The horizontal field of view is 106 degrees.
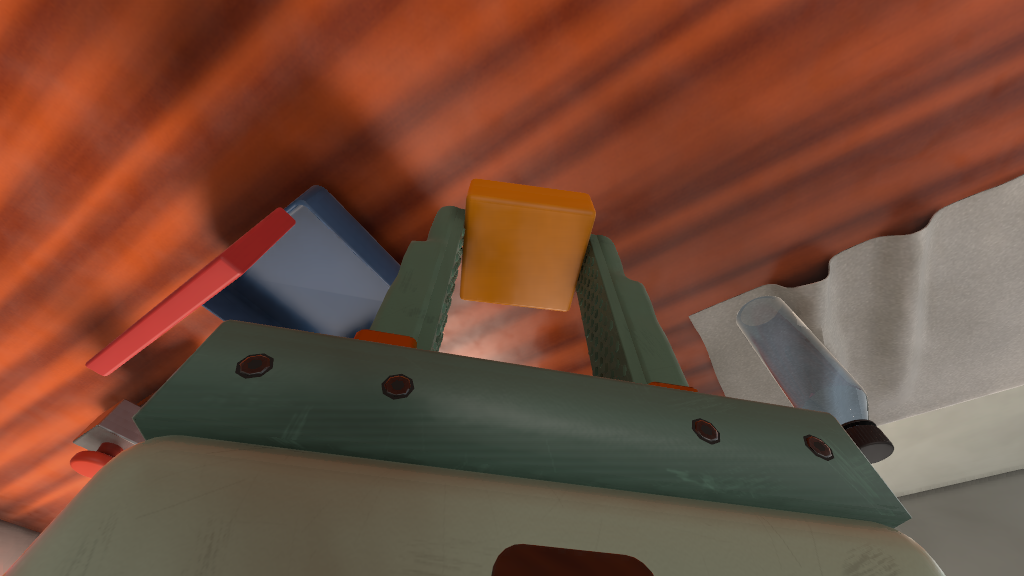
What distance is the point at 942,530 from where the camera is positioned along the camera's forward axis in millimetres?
1812

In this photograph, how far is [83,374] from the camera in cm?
39.1

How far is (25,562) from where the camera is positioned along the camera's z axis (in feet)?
0.116

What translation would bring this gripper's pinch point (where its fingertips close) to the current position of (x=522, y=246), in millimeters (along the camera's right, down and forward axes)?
(-1, 2, -12)

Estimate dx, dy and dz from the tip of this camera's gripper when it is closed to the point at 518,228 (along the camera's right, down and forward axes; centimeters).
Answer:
(-0.2, -0.3, -1.6)

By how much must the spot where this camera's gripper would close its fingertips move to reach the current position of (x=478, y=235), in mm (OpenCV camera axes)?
(-16, -1, -14)

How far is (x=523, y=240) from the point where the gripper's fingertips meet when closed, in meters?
0.013

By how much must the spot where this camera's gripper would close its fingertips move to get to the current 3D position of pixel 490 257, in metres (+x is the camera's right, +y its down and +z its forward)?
(-0.012, 0.006, -0.009)

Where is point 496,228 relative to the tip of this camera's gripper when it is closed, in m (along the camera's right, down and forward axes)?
(-0.010, -0.003, -0.016)

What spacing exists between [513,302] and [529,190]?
4.4 cm

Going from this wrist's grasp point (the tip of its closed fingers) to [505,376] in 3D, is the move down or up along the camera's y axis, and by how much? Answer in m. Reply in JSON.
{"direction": "down", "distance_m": 0.032}

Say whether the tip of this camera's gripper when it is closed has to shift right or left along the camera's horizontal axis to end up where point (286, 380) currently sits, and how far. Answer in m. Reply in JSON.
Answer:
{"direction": "left", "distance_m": 0.037}

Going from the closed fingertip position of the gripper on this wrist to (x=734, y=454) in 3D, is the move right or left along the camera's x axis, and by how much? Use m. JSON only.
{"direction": "right", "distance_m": 0.031}

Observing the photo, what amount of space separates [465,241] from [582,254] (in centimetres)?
4.3

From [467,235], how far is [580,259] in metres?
0.042

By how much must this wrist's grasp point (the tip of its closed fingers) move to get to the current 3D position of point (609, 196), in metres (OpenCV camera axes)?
(0.064, -0.047, 0.121)

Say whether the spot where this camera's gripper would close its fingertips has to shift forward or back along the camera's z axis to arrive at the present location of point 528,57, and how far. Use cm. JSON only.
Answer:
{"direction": "forward", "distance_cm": 7.3}

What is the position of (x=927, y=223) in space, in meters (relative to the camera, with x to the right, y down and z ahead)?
(0.301, -0.047, 0.281)

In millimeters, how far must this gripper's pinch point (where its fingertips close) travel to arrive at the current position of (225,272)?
137

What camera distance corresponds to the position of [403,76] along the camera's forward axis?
0.231 m
